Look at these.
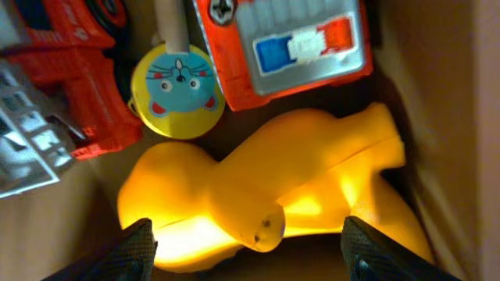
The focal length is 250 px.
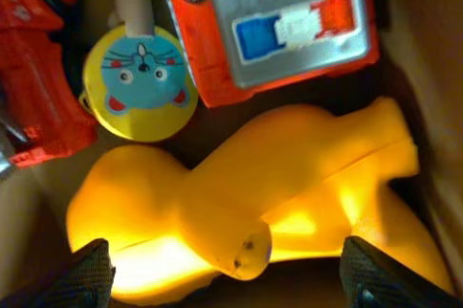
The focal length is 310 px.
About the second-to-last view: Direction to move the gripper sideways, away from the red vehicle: right.
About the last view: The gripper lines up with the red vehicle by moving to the left.
